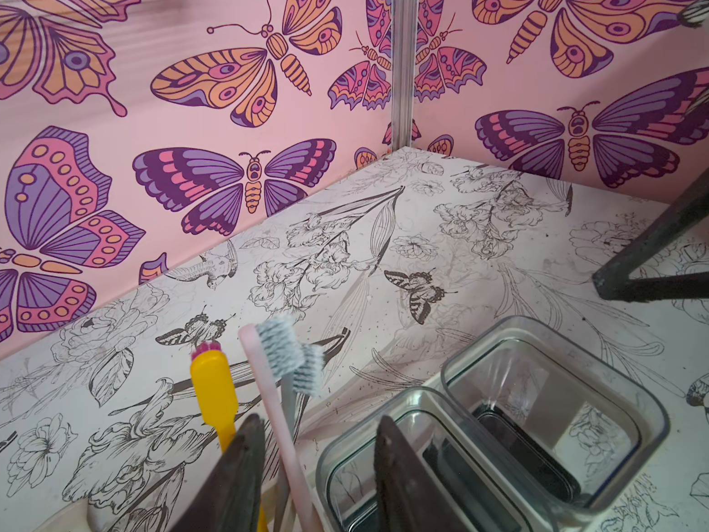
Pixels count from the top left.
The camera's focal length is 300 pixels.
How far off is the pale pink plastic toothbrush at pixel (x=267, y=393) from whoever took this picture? Roughly 10.1 cm.
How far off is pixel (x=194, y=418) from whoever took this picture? Roughly 27.2 cm.
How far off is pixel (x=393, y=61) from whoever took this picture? Roughly 66.1 cm.
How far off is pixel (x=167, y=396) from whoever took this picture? Roughly 28.8 cm.
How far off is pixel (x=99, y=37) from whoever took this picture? Roughly 32.3 cm.
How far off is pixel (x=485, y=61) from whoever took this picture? Roughly 57.6 cm.
